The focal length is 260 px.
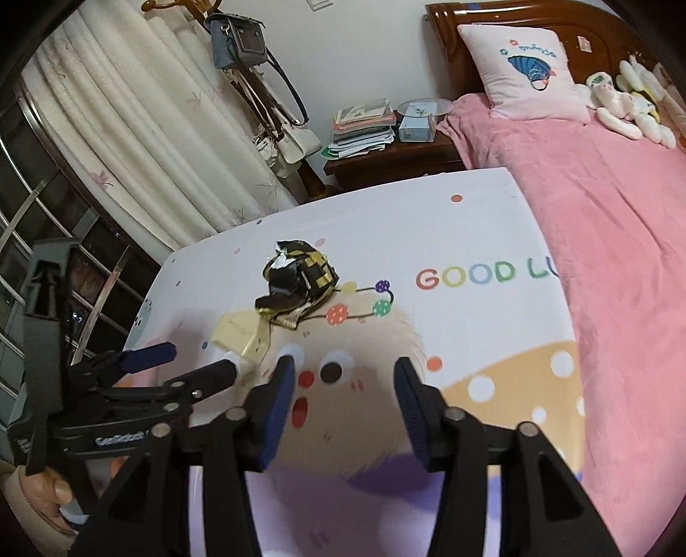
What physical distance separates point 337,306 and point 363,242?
2.91 inches

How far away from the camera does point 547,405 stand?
11.5cm

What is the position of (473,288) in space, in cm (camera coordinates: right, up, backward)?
(9.7, 0.4, -18.3)

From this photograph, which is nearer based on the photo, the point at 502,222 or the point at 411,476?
the point at 411,476

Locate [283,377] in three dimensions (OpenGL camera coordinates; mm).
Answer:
(-25, -34, -102)

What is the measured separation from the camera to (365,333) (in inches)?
7.89

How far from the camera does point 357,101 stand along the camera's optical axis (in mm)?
877

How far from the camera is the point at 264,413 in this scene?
0.259 ft

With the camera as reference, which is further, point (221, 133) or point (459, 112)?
point (459, 112)

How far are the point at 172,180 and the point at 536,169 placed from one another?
80.5 centimetres

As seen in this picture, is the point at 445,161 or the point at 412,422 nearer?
the point at 412,422

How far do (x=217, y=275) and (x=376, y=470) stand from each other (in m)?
0.321

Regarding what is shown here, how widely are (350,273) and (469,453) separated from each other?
0.650 feet

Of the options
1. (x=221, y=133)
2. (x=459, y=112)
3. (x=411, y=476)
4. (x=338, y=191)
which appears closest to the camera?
(x=411, y=476)

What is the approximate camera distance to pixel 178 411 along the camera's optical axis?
92 mm

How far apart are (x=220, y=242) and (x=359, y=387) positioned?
35.7cm

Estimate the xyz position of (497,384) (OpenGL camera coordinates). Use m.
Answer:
(0.096, -0.057, -0.139)

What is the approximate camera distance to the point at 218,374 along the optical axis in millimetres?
127

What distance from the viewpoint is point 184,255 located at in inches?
18.14

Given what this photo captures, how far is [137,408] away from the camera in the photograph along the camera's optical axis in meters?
0.082

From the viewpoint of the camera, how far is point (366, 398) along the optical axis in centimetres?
17.1

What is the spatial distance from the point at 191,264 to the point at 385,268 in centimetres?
36.9

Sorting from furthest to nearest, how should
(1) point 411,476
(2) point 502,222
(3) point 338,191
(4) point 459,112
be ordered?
(3) point 338,191, (4) point 459,112, (2) point 502,222, (1) point 411,476
